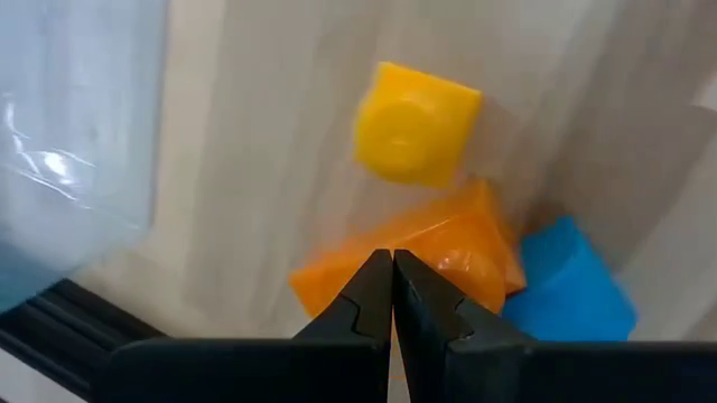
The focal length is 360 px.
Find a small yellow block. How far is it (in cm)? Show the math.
Pixel: (417, 115)
Edges: (395, 181), (430, 75)
Size in pixels = sqrt((430 - 395)^2 + (181 - 75)^2) = 112 px
Physical size: about 3.5 cm
Distance = focal length * physical size / size in pixels = 360 * 3.5 / 112 = 11.2 cm
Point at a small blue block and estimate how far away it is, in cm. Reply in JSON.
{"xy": [571, 307], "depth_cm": 11.6}
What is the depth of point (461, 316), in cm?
6.5
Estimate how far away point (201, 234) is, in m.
0.200
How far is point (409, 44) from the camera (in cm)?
13.9
